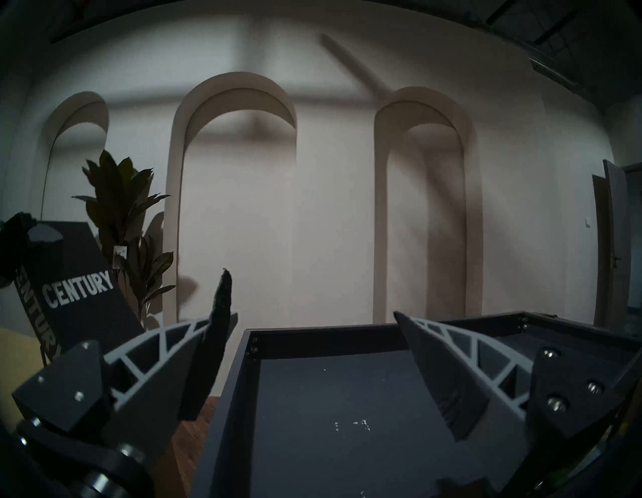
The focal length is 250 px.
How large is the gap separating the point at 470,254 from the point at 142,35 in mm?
2996

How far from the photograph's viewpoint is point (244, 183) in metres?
1.641

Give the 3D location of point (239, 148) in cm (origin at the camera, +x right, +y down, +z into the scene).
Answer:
(-53.9, -69.1, 164.5)

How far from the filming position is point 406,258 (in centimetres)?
172.7

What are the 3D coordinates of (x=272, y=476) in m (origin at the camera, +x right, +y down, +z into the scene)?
(-0.040, 0.201, 0.183)

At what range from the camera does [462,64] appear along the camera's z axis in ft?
5.353

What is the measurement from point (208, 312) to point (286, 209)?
2.877 ft

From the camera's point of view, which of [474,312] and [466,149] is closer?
[474,312]

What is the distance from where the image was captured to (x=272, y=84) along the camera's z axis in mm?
1531

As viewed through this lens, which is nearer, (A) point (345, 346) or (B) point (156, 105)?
(A) point (345, 346)

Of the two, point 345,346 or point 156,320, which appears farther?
point 156,320

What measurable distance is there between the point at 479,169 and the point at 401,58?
97.8 cm

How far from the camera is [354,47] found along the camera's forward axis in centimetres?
155.2

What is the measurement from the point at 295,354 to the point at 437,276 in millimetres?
1594

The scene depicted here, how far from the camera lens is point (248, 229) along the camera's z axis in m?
1.636

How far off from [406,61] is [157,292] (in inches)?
89.12

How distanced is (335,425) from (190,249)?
1620 mm

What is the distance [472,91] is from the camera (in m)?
1.627

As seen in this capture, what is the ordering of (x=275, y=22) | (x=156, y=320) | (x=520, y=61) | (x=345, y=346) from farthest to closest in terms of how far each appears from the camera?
(x=520, y=61)
(x=275, y=22)
(x=156, y=320)
(x=345, y=346)

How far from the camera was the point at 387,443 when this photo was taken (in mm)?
227

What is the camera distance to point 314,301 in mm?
1476

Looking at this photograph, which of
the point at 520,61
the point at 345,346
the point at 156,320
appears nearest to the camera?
the point at 345,346

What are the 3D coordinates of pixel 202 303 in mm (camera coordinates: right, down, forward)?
(-783, 376, 1605)
